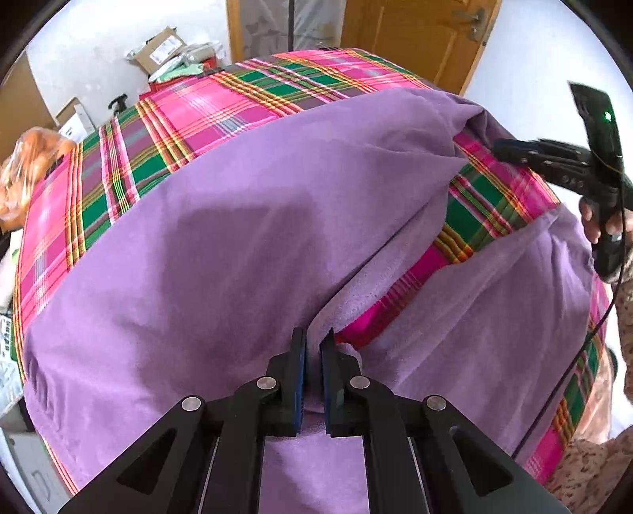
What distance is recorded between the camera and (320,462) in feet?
0.339

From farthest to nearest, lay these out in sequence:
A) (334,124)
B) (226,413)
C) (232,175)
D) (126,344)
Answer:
1. (334,124)
2. (232,175)
3. (126,344)
4. (226,413)

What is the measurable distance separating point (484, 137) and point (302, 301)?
33.4 cm

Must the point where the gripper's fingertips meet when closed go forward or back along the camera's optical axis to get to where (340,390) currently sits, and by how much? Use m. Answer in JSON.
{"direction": "back", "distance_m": 0.057}

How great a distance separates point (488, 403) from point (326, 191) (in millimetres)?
190

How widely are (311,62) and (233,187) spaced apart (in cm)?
34.3

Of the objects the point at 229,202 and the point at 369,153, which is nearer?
the point at 229,202

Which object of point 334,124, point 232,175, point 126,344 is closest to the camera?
point 126,344

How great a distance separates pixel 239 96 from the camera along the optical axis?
243 mm

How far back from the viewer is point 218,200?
0.510ft

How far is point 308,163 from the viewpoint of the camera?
0.176 metres

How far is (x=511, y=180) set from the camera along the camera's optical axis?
0.222m

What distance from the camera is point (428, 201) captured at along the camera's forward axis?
0.541ft

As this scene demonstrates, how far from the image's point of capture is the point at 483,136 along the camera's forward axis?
0.240 meters

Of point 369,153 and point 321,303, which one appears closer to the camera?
point 321,303

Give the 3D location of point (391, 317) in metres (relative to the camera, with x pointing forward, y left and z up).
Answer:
(0.145, -0.048, -0.029)

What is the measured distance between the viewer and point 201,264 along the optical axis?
0.460 feet

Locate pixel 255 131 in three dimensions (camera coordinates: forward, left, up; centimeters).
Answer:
(18.9, 5.4, 12.6)

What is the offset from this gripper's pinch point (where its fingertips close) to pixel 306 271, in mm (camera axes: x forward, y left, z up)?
(11, 5, 35)

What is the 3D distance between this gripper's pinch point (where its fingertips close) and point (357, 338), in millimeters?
26

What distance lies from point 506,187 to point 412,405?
0.288 meters

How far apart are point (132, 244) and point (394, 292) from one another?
18.7 centimetres

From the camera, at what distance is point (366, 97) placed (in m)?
0.231

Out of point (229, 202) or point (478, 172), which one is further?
point (478, 172)

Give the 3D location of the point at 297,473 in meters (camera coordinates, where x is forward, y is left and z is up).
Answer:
(0.099, 0.010, -0.111)

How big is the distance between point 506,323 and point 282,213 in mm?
185

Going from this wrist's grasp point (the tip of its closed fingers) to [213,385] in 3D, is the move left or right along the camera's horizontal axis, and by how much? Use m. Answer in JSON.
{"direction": "left", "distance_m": 0.055}
